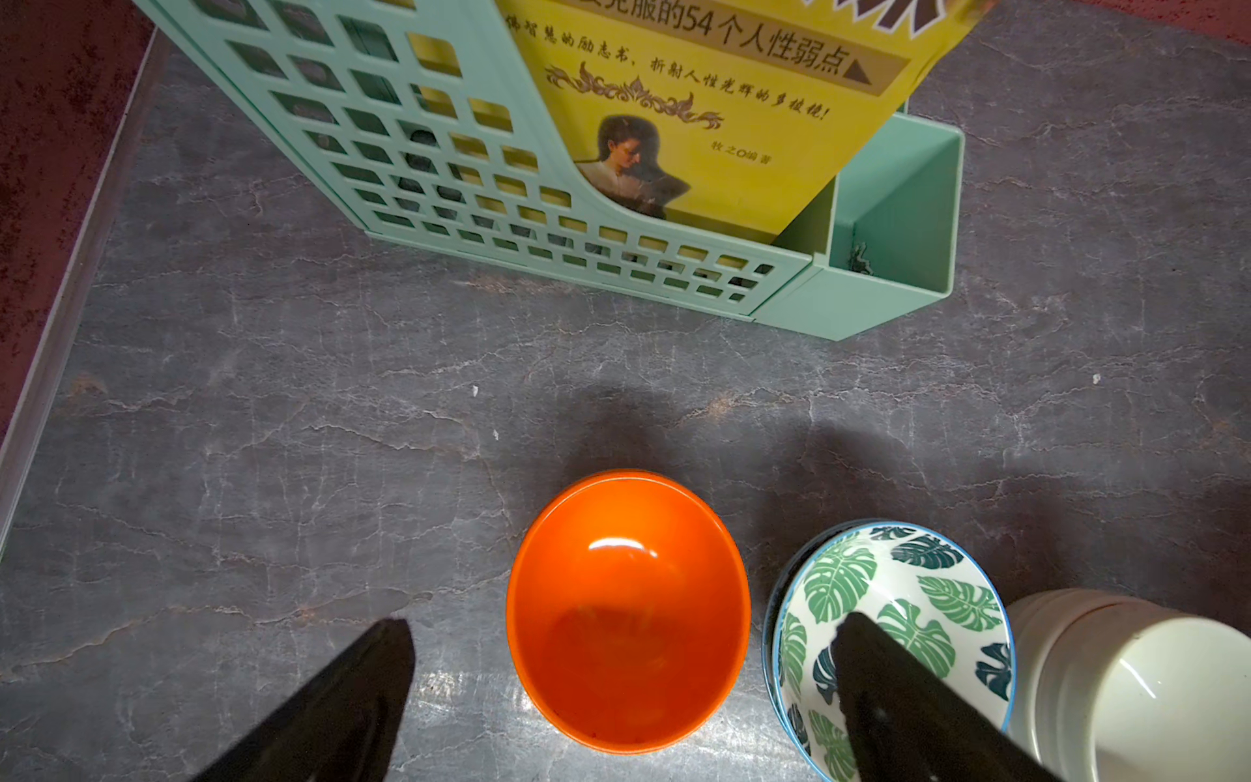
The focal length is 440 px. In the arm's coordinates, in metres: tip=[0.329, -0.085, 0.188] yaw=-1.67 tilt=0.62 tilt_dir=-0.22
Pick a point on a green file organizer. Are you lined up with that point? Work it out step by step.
Green file organizer: pixel (423, 139)
Going straight down, the gripper lands at: (598, 529)
Offset right in the picture ≈ -0.075 m
Offset up in the picture ≈ 0.158 m
Picture right, in the arm's axes = (cos(yaw), sin(yaw)) = (cos(-1.67), sin(-1.67)) = (-0.099, -0.995)
Picture up, in the arm's axes = (-sin(yaw), cos(yaw)) = (0.995, -0.099)
Move = offset right * picture right + offset up * picture up = -0.075 * (-0.099, -0.995) + 0.158 * (0.995, -0.099) = (0.165, 0.059) m
Goal = tip + move = (0.329, -0.085) + (0.165, 0.059) = (0.494, -0.026) m
Length of the move = sqrt(0.165^2 + 0.059^2) = 0.175 m
Lined up (within 0.02 m)? 0.175 >= 0.02, so no
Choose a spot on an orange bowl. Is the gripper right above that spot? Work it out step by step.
Orange bowl: pixel (627, 584)
Going straight down, the gripper lands at: (598, 529)
Offset right in the picture ≈ 0.017 m
Offset up in the picture ≈ -0.029 m
Picture right, in the arm's axes = (cos(yaw), sin(yaw)) = (cos(-1.67), sin(-1.67)) = (-0.099, -0.995)
Picture up, in the arm's axes = (-sin(yaw), cos(yaw)) = (0.995, -0.099)
Move = offset right * picture right + offset up * picture up = 0.017 * (-0.099, -0.995) + (-0.029) * (0.995, -0.099) = (-0.031, -0.014) m
Goal = tip + move = (0.329, -0.085) + (-0.031, -0.014) = (0.298, -0.099) m
Length of the move = sqrt((-0.031)^2 + (-0.014)^2) = 0.034 m
Lined up (within 0.02 m)? 0.034 >= 0.02, so no
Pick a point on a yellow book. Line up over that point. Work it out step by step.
Yellow book: pixel (714, 107)
Going straight down, the gripper lands at: (598, 529)
Offset right in the picture ≈ 0.036 m
Offset up in the picture ≈ 0.149 m
Picture right, in the arm's axes = (cos(yaw), sin(yaw)) = (cos(-1.67), sin(-1.67)) = (-0.099, -0.995)
Picture up, in the arm's axes = (-sin(yaw), cos(yaw)) = (0.995, -0.099)
Move = offset right * picture right + offset up * picture up = 0.036 * (-0.099, -0.995) + 0.149 * (0.995, -0.099) = (0.145, -0.051) m
Goal = tip + move = (0.329, -0.085) + (0.145, -0.051) = (0.474, -0.136) m
Length of the move = sqrt(0.145^2 + (-0.051)^2) = 0.154 m
Lined up before moving (within 0.02 m)? 0.154 >= 0.02, so no
